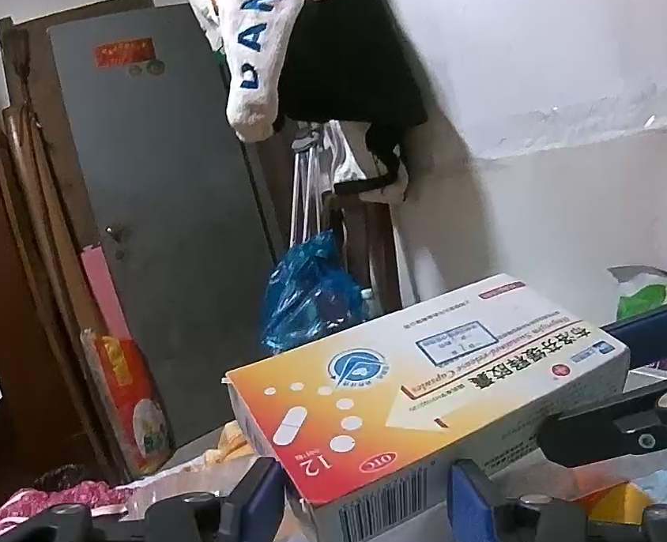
Input: From where this photo was taken, how far away is pixel <577, 234> (meters)? Reply in plain English.
Output: Measured from the camera, pixel <577, 234> is 1.1 meters away.
Input: depth of pixel <352, 92>
(in meters) Reply in plain English.
Output: From the viewpoint of this photo, pixel <352, 92> is 1.3 meters away.
Input: Which is farther out, pixel <199, 233> or pixel <328, 147>? Reply in plain English.
Output: Of the two, pixel <199, 233> and pixel <328, 147>, the farther is pixel <199, 233>.
Input: Pixel <93, 234> is how far from the camera (meters)? Reply in plain English.
Output: The image puts pixel <93, 234> at a depth of 2.5 meters.
Input: Along the viewing direction, how far away is pixel <28, 445> (meters)? Reply in plain English.
Output: In camera coordinates, pixel <28, 445> has a depth of 2.0 meters.
Input: Could you estimate how far pixel <437, 239> is from the camera (meters)? Reply in plain English.
Output: The camera sees pixel <437, 239> at a depth of 1.5 meters.
